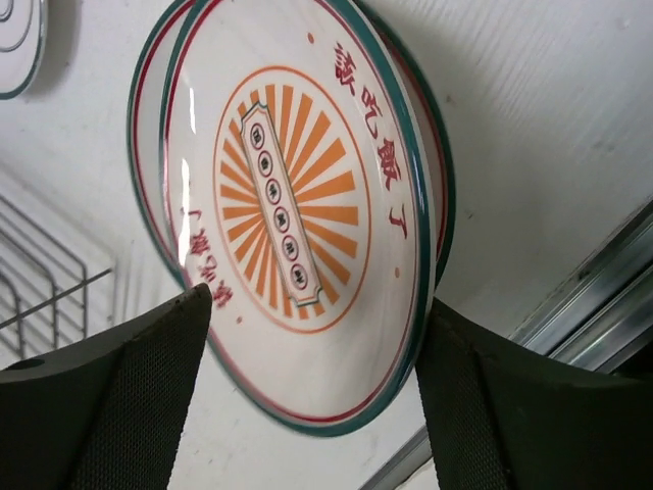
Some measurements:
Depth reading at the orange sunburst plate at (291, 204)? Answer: 19.1 centimeters
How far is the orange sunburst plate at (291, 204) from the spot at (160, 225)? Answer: 10.6 centimeters
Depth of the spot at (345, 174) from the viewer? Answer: 16.4 centimeters
